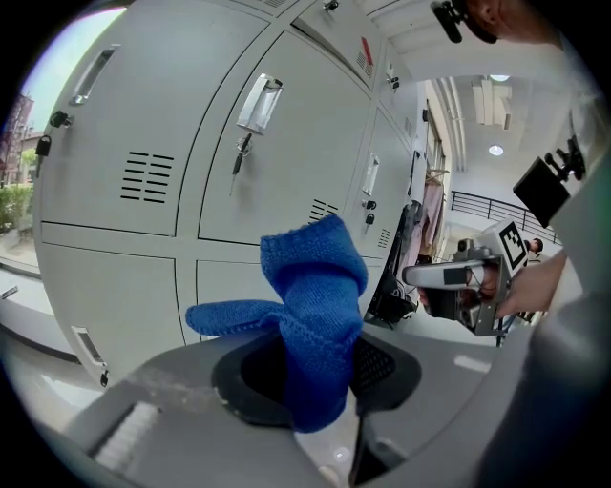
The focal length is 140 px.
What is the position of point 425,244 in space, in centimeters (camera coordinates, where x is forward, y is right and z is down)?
(96.8, 93.6, -1.3)

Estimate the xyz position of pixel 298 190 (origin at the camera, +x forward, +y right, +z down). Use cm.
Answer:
(24.0, -1.7, -9.7)

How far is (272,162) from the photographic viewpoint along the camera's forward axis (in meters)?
0.201

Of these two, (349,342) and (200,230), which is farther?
(200,230)

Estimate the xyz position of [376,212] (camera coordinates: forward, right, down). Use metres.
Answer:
(0.395, 0.201, -0.100)

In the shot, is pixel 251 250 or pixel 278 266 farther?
pixel 251 250

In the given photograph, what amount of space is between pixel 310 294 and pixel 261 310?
1.28 inches

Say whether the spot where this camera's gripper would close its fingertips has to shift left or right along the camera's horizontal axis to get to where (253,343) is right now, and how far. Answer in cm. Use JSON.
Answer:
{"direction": "left", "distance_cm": 3.4}

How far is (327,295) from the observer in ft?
0.234

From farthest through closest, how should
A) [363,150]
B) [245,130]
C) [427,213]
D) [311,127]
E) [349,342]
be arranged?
[427,213] → [363,150] → [311,127] → [245,130] → [349,342]

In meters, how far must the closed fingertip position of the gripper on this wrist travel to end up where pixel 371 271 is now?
0.424

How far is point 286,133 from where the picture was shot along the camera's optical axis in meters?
0.196

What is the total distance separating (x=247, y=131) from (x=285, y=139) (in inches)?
2.42

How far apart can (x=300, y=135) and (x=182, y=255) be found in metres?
0.263

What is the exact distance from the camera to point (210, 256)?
190 millimetres

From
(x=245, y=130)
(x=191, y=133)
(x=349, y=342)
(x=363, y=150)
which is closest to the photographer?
(x=349, y=342)

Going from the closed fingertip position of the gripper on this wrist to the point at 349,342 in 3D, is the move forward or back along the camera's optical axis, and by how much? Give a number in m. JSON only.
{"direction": "back", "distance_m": 0.045}

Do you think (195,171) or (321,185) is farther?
(321,185)

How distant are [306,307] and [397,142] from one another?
55.9 centimetres

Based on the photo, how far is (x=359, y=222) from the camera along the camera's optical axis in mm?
363

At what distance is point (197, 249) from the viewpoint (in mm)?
176

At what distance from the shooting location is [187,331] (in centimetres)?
19.0

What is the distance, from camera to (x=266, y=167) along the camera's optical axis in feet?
0.652

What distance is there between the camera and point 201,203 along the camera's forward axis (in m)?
0.164

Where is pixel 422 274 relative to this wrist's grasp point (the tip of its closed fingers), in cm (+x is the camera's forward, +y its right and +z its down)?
(3.3, 12.8, -1.9)

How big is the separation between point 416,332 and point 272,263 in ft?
5.523
